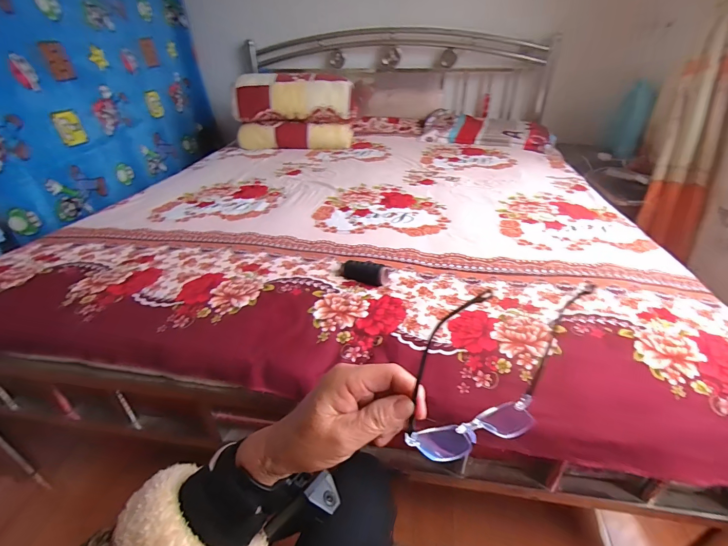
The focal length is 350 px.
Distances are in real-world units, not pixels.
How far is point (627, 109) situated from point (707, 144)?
0.474 m

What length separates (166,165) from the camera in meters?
2.000

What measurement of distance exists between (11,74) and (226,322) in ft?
4.871

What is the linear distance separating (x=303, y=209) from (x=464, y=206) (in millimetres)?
546

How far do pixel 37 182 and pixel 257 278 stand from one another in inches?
50.66

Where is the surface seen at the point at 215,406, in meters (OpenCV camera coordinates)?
(-0.297, 0.268, 0.703)

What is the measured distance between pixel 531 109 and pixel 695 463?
2.025 m

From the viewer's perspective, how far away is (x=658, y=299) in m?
0.703

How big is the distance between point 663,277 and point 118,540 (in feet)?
3.417

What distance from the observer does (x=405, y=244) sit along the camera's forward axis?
965 mm

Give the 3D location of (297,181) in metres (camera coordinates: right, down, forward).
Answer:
(-0.274, -0.373, 1.433)

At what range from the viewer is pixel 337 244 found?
96.0cm

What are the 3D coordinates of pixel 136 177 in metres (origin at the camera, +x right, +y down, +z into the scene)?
(-1.238, -0.522, 1.909)

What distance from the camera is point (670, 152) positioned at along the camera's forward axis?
4.661 feet

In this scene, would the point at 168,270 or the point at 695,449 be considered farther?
the point at 168,270

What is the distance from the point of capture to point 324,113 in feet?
5.763

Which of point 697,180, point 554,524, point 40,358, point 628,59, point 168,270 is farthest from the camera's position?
point 628,59

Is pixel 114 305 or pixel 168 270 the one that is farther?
pixel 168 270

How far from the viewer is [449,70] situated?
2.039 metres

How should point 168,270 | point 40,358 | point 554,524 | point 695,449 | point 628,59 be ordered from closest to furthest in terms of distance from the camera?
point 695,449, point 40,358, point 168,270, point 554,524, point 628,59

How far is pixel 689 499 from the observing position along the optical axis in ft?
2.129

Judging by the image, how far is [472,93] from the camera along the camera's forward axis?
6.822ft

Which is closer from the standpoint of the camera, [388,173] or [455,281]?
[455,281]
